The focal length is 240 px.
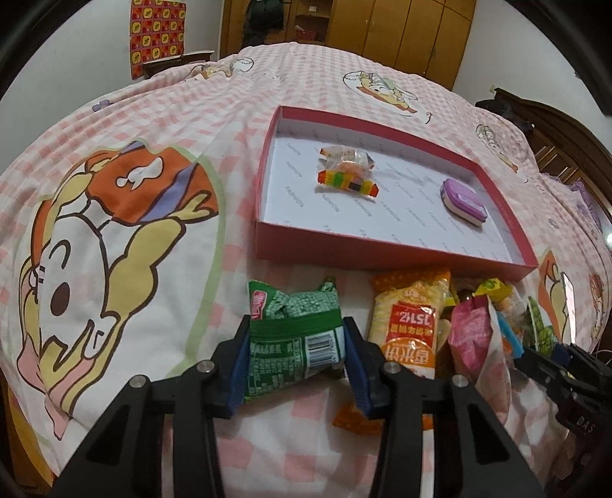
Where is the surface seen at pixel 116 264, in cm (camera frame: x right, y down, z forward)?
(-11.5, 0.1, 11.7)

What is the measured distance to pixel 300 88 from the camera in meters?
0.39

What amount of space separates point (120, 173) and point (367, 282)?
0.21 metres

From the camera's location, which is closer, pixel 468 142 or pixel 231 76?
pixel 231 76

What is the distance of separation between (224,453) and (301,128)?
271 mm

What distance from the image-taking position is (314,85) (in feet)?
1.32

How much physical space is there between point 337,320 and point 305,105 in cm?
32.8

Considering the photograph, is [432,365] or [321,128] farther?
[321,128]

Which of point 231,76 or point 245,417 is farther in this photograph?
point 231,76

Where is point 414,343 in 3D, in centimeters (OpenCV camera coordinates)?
(5.9, 4.0, 10.1)

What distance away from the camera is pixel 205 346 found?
10.8 cm

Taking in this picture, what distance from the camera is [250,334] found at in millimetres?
94

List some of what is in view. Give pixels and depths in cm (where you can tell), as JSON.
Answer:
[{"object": "purple tin", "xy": [463, 199], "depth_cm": 18.7}, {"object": "red shallow box", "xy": [382, 251], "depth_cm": 12.3}, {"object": "yellow-orange packet", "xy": [411, 326], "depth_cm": 10.7}, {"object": "clear wrapped candy", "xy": [346, 154]}, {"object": "pink checked bedspread", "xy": [152, 134], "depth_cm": 18.7}, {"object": "green packet", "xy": [294, 337], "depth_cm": 9.3}]

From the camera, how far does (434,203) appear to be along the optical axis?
20.0 cm

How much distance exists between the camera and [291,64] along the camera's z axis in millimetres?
508

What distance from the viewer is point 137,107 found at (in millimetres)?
257

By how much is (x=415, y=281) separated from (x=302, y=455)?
0.11 meters

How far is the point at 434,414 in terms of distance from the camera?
61mm
